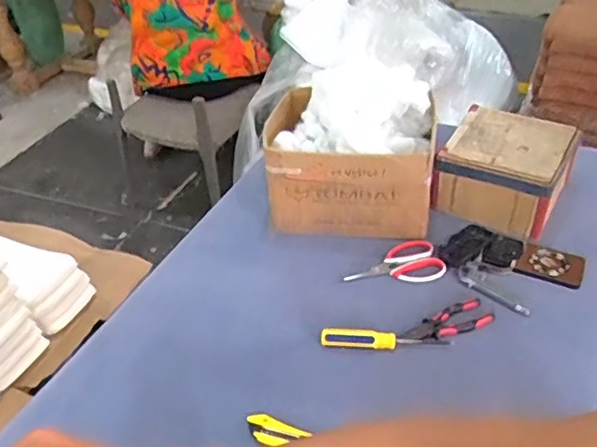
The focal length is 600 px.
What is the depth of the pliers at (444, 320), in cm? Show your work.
Edges: (400, 343), (491, 312)
Real size across the view: about 15.6 cm
Size in pixels = sqrt((491 - 400)^2 + (343 - 312)^2) = 96 px
Distance = focal length * real size / size in pixels = 600 * 15.6 / 96 = 97.5 cm
